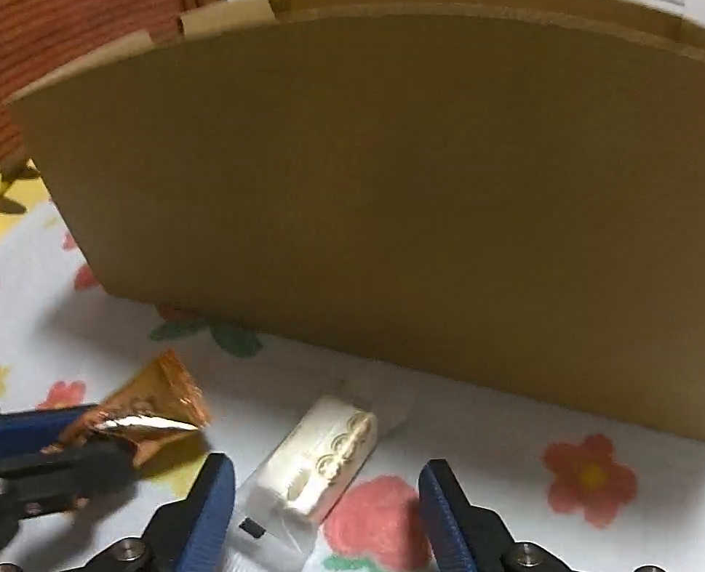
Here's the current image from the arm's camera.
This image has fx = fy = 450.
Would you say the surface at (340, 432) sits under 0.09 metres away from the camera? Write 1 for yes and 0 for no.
0
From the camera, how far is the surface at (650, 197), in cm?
approximately 8.2 centimetres
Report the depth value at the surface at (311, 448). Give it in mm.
approximately 126 millimetres
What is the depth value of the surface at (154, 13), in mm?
approximately 859 millimetres
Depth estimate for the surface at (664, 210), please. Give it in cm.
approximately 8.2 centimetres
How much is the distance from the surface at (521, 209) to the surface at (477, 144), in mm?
approximately 19 millimetres
